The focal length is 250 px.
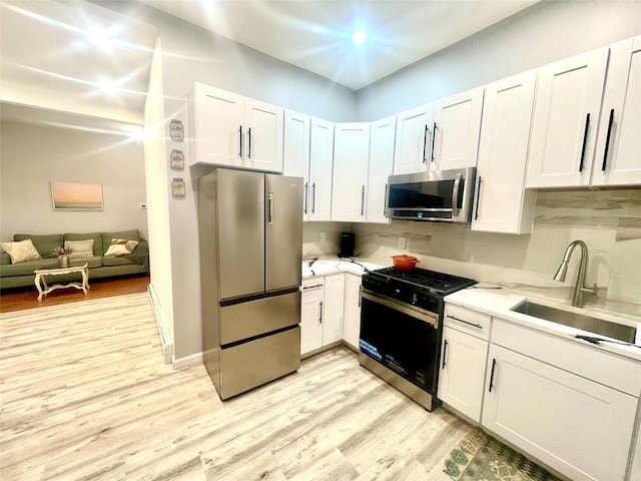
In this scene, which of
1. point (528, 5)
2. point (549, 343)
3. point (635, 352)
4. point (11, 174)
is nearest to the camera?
point (635, 352)

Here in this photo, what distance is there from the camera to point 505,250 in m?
2.08

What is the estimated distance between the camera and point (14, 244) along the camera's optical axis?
4.59 meters

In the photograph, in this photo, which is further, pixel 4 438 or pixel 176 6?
pixel 176 6

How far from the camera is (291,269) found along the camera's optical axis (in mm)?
2273

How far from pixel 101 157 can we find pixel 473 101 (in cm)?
710

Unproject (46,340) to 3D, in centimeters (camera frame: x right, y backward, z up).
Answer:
(-311, -289, -113)

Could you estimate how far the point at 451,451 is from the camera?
5.43 ft

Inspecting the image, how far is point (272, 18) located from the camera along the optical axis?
7.06ft

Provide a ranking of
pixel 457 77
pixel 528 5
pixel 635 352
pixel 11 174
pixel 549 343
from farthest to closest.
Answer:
pixel 11 174 → pixel 457 77 → pixel 528 5 → pixel 549 343 → pixel 635 352

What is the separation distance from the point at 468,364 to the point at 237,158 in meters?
2.39

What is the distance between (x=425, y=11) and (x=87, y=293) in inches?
244

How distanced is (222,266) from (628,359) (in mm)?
2326

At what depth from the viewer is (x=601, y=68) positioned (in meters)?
1.44

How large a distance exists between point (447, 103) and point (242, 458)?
9.74 feet

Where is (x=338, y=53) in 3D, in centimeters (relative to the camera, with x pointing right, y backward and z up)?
(18, -262, 192)

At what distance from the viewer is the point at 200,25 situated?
228 centimetres

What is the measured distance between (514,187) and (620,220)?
0.60 metres

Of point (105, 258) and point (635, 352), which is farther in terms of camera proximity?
point (105, 258)

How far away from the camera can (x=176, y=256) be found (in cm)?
233

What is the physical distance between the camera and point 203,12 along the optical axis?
211 centimetres

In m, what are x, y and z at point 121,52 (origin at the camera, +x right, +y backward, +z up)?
(-2.04, -2.61, 1.93)

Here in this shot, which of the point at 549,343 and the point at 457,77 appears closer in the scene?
the point at 549,343
